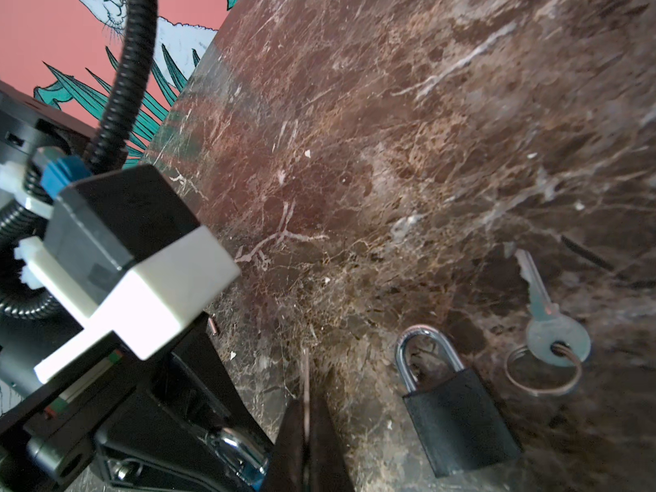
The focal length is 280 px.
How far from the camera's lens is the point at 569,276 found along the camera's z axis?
0.346 feet

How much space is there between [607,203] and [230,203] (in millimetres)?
264

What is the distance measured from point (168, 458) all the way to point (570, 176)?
189mm

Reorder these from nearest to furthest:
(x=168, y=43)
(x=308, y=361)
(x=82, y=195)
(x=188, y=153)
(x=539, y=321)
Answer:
(x=82, y=195), (x=539, y=321), (x=308, y=361), (x=188, y=153), (x=168, y=43)

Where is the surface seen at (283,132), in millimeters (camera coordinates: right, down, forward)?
(-40, -93, 243)

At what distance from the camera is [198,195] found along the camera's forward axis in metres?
0.337

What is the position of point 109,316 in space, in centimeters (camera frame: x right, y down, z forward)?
(-6.5, 2.0, 7.6)

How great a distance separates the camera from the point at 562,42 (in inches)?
4.92

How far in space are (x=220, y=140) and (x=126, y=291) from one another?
11.71 inches

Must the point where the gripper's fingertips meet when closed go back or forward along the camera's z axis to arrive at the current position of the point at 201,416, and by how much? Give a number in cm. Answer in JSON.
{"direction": "forward", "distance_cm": 3.4}

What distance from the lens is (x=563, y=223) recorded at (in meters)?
0.110

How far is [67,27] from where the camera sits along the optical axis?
414 mm

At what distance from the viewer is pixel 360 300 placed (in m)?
0.156

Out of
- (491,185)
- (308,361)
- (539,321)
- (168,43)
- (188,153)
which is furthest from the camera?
(168,43)

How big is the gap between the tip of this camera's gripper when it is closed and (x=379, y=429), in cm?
6.1

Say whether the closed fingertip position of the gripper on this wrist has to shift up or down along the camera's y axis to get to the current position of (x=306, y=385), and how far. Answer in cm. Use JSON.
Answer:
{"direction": "down", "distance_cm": 2.6}

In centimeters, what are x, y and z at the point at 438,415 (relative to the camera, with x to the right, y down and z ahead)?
(4.2, 6.1, 10.9)

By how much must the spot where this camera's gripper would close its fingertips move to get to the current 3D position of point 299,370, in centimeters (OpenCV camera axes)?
(-0.9, 2.1, 8.0)

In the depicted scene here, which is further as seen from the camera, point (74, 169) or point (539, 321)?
point (539, 321)

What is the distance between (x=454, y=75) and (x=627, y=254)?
0.344ft

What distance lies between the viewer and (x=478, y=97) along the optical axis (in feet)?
0.462

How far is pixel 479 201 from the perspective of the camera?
130mm

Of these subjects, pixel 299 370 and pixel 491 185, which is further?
pixel 299 370

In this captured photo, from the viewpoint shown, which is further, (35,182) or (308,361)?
(308,361)

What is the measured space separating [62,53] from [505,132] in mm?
667

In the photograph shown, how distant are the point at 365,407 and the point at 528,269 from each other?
0.093 m

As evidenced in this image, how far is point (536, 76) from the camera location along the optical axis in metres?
0.128
